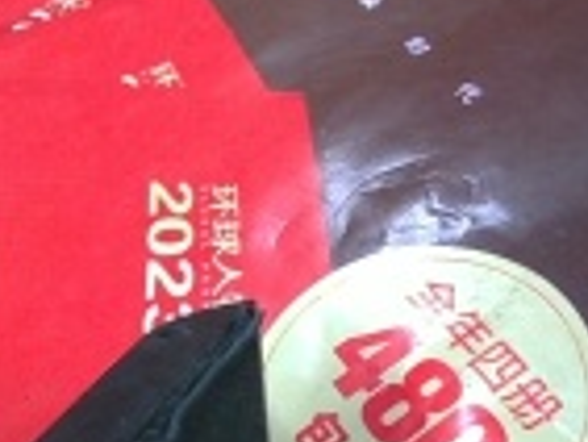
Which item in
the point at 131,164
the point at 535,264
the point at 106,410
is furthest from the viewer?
the point at 131,164

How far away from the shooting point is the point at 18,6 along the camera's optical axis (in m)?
0.164

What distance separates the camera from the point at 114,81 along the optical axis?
0.149 meters

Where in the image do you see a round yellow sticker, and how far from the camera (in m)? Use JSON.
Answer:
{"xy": [431, 410], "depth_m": 0.105}

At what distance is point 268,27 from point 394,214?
4.2 cm

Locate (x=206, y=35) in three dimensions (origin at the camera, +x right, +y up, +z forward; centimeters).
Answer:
(-1.2, 2.9, 15.1)

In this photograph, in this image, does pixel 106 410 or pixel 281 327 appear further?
pixel 281 327

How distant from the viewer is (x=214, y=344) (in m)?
0.084

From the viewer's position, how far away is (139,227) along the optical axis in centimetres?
13.1

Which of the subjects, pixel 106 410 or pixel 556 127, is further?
pixel 556 127

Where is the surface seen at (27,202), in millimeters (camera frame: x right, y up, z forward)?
(-36, 2, 138)

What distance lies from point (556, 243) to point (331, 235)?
30 millimetres

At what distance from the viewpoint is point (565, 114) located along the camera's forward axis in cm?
12.6

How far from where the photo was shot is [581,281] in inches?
4.34

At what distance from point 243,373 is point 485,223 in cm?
4.7

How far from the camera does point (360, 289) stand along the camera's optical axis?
0.387ft

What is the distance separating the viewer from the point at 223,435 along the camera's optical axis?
8.0cm

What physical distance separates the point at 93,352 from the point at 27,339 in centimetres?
1.4

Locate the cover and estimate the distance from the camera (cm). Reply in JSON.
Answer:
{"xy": [560, 114], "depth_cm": 12.6}
